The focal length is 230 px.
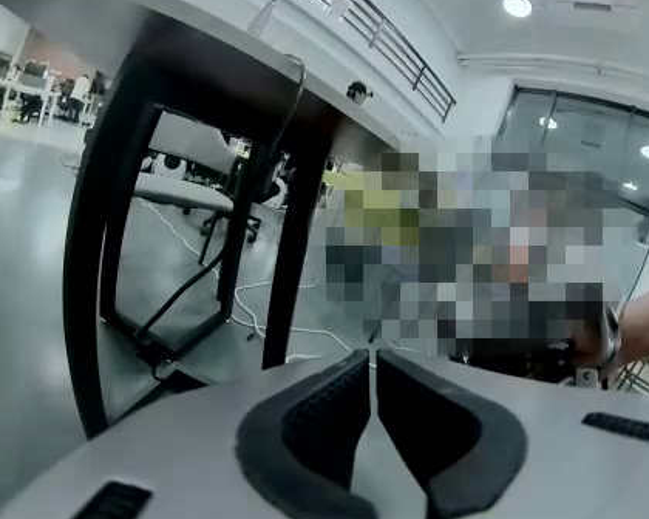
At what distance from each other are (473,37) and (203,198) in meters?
5.974

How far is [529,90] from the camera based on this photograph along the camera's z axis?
2873 mm

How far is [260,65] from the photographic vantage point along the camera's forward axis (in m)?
0.151

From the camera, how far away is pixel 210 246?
1.534m

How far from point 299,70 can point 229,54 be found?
0.191 ft

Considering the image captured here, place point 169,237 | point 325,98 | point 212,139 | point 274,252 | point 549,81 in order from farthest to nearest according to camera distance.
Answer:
point 549,81 → point 274,252 → point 169,237 → point 212,139 → point 325,98

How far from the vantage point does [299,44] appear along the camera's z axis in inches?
102.25

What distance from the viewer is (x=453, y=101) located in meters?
4.070

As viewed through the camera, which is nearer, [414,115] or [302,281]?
[302,281]

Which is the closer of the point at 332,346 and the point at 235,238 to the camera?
the point at 235,238

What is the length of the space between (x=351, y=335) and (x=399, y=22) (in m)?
4.985

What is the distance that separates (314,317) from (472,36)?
6.048 metres

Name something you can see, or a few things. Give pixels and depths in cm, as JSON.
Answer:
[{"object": "table", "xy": [210, 59], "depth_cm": 15.5}]

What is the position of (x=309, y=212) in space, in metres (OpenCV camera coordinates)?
(-0.029, -0.088, 0.436)

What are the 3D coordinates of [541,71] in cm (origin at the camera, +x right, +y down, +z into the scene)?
(407.5, -366.3, 241.3)

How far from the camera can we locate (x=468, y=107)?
12.401 feet

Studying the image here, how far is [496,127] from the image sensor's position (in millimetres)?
3326

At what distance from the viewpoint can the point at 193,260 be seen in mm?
1290
